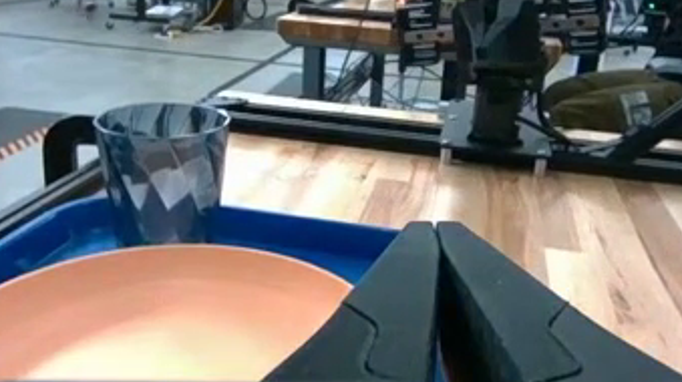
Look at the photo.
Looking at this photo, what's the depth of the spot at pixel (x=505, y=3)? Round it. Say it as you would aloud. fifty-five centimetres
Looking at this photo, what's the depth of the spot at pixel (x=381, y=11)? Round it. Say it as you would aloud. one hundred ninety-two centimetres
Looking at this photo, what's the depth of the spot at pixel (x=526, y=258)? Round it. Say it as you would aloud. fifty-four centimetres
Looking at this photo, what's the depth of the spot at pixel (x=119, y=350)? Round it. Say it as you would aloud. forty centimetres
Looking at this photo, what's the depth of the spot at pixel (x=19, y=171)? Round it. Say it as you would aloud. two hundred eighty-one centimetres
